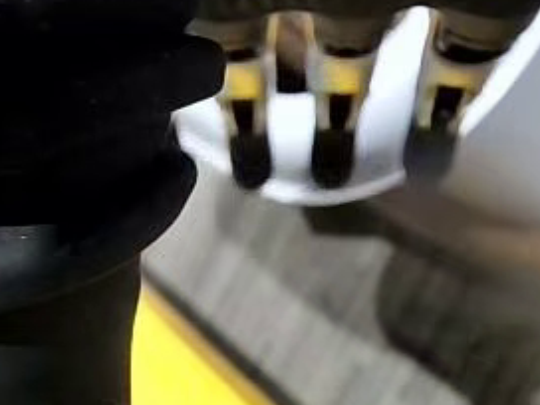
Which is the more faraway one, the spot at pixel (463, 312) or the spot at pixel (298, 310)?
spot at pixel (298, 310)
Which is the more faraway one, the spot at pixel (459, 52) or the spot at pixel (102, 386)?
spot at pixel (459, 52)
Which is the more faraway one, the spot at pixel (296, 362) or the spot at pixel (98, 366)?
spot at pixel (296, 362)
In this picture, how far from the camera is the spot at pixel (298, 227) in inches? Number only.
29.8
